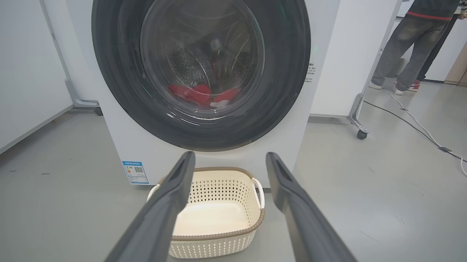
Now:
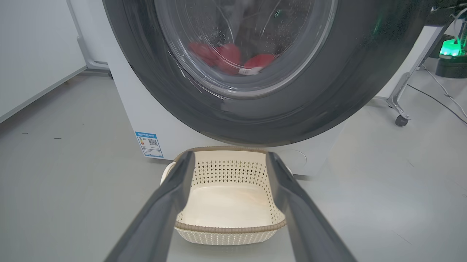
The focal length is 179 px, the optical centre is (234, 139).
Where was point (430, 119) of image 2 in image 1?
[388, 131]
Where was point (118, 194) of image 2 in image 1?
[106, 221]
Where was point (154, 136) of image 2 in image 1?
[140, 163]
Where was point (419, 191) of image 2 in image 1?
[381, 193]
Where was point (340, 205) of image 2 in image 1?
hidden
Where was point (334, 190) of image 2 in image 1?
hidden
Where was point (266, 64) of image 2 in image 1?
[233, 96]
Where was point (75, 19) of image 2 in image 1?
[64, 63]
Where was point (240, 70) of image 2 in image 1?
[211, 103]
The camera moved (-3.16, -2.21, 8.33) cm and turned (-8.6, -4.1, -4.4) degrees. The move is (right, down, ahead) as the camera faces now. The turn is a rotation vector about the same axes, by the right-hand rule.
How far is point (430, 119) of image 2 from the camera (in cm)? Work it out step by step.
In image 1: (388, 131)
Lens distortion: too large to triangulate
Depth by eye ≈ 101.4 cm
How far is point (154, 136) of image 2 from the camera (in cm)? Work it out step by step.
In image 1: (140, 163)
Lens distortion: small
Without the rotation = (140, 163) rotated by (8.6, 4.1, 4.4) degrees = (156, 129)
Parallax in y = 129 − 136 = -7 px, too small to triangulate
Depth by eye ≈ 53.9 cm
